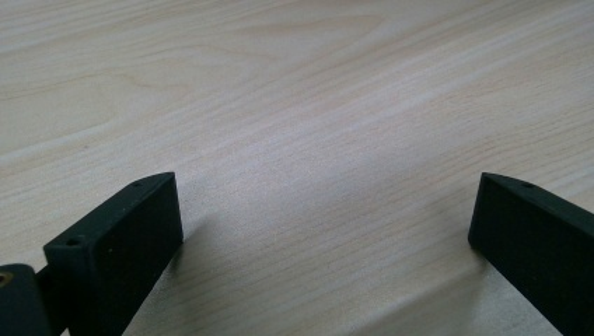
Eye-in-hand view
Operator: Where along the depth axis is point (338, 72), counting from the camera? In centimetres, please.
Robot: 19 cm.
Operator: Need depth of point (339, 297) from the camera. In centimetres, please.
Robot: 13 cm.
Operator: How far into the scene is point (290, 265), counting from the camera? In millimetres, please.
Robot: 133 mm.
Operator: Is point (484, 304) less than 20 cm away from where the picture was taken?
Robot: Yep.
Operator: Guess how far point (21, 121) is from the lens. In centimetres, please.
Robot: 18 cm.
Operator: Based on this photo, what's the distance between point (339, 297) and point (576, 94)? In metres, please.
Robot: 0.18 m.
